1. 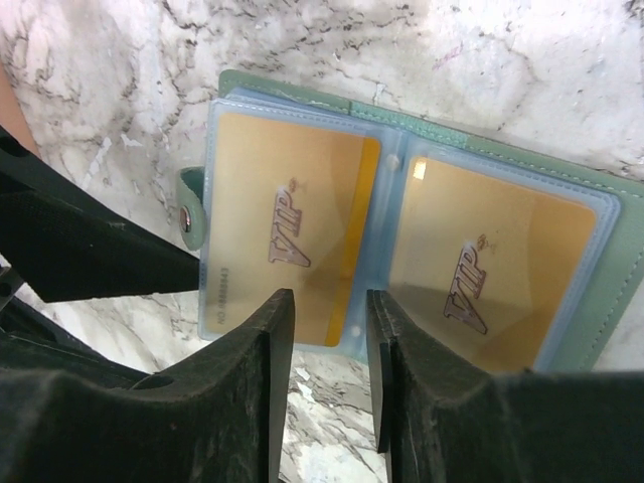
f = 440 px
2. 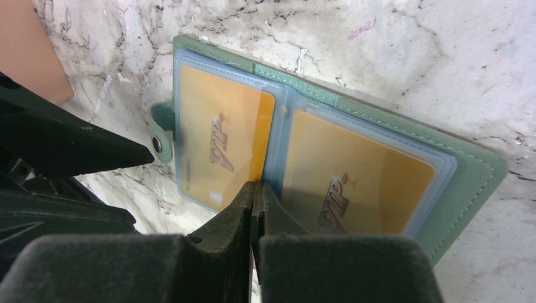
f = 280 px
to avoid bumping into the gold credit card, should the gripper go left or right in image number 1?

left

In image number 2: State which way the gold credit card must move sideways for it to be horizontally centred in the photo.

left

